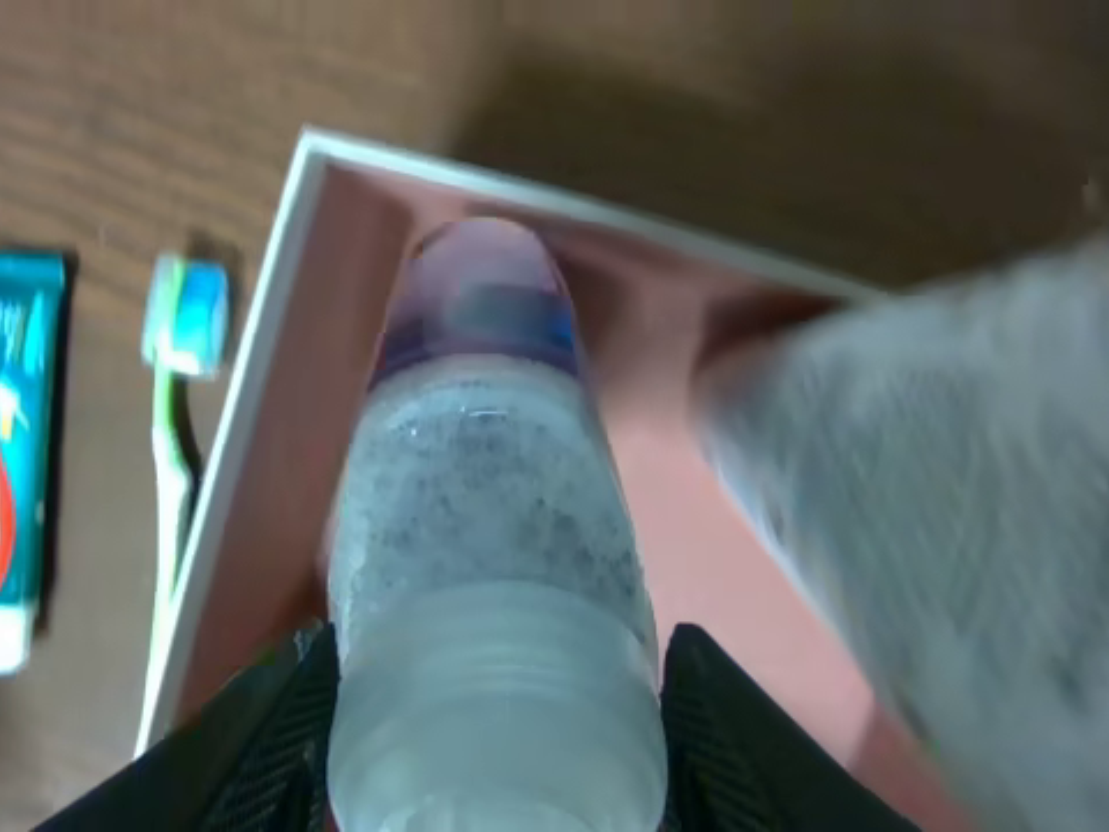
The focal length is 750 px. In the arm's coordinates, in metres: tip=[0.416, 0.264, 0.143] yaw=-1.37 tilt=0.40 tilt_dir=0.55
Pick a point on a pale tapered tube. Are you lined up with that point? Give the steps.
Pale tapered tube: pixel (490, 509)
Spot straight below the gripper: (488, 688)
Error right in the picture ≈ 0.002 m
Error up in the picture ≈ 0.025 m
Picture right, in the arm's axes = (cos(yaw), sin(yaw)) = (cos(-1.37), sin(-1.37)) = (0.199, -0.980)
Picture up, in the arm's axes = (-sin(yaw), cos(yaw)) = (0.980, 0.199)
Move = error right × picture right + error up × picture up = 0.002 × (0.199, -0.980) + 0.025 × (0.980, 0.199) = (0.025, 0.003) m
Target = tip + move = (0.416, 0.264) + (0.025, 0.003) = (0.441, 0.267) m
Length of the move = √(0.025² + 0.003²) = 0.025 m
Lined up (within 0.02 m)? 0.025 ≥ 0.02, so no
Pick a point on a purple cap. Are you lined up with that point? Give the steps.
Purple cap: pixel (486, 555)
Spot straight below the gripper: (488, 688)
Error right in the picture ≈ 0.002 m
Error up in the picture ≈ 0.021 m
Picture right, in the arm's axes = (cos(yaw), sin(yaw)) = (cos(-1.37), sin(-1.37)) = (0.199, -0.980)
Picture up, in the arm's axes = (-sin(yaw), cos(yaw)) = (0.980, 0.199)
Move = error right × picture right + error up × picture up = 0.002 × (0.199, -0.980) + 0.021 × (0.980, 0.199) = (0.021, 0.002) m
Target = tip + move = (0.416, 0.264) + (0.021, 0.002) = (0.437, 0.266) m
Length of the move = √(0.021² + 0.002²) = 0.021 m
Lined up (within 0.02 m)? 0.021 ≥ 0.02, so no
